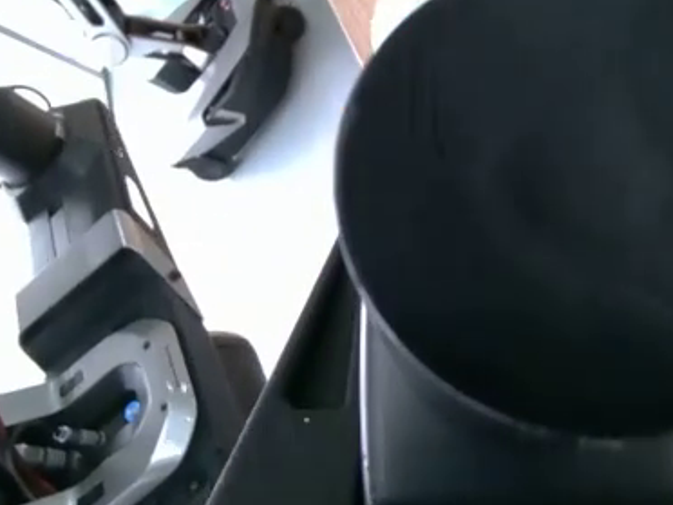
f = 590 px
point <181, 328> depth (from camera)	1.6 ft
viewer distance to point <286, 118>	5.4 ft
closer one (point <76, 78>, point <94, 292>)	point <94, 292>
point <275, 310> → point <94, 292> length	3.1 ft
